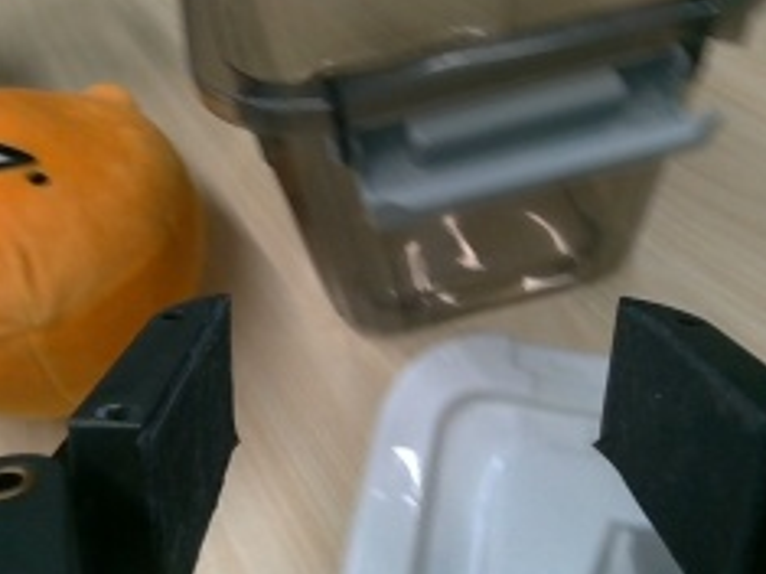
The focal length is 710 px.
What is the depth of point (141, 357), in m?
0.083
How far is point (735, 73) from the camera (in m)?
0.352
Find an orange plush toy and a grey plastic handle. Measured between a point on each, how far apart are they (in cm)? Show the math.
Orange plush toy: pixel (24, 246), depth ≈ 21.2 cm
Grey plastic handle: pixel (568, 125), depth ≈ 18.9 cm
Difference across the image ≈ 15.9 cm
Depth difference = 21.2 − 18.9 = 2.3 cm
Straight-line distance = √(difference across the image² + depth difference²) = √(15.9² + 2.3²) = 16.1 cm
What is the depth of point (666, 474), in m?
0.088
